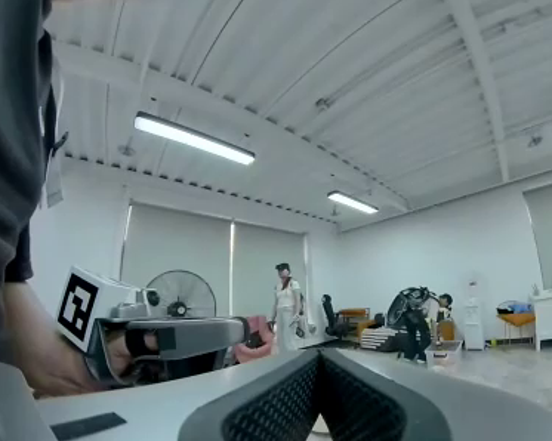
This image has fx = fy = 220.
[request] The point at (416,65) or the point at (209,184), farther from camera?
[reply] the point at (209,184)
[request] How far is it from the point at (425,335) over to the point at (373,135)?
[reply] 9.0 ft
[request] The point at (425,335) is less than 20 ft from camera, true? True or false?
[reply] true
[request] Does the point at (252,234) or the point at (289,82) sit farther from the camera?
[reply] the point at (252,234)
